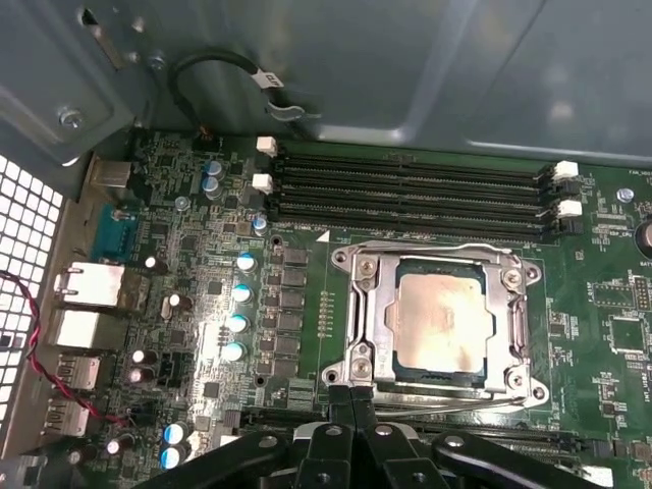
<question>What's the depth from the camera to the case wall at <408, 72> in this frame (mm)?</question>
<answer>roughly 166 millimeters</answer>
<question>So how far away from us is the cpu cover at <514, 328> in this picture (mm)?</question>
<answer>roughly 184 millimeters</answer>
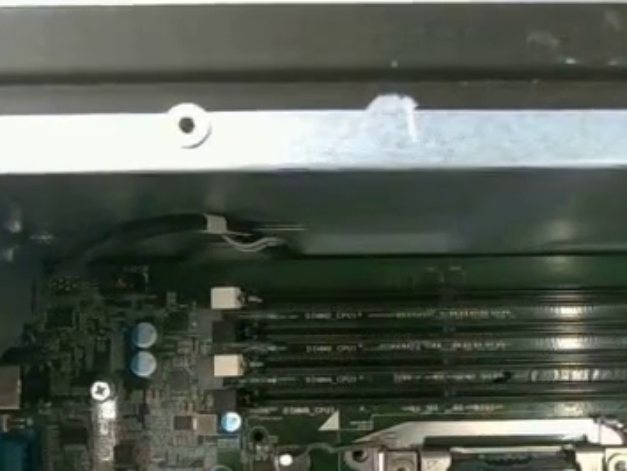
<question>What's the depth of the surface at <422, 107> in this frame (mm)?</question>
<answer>roughly 81 millimeters</answer>
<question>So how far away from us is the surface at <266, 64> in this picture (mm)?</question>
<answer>roughly 80 millimeters</answer>
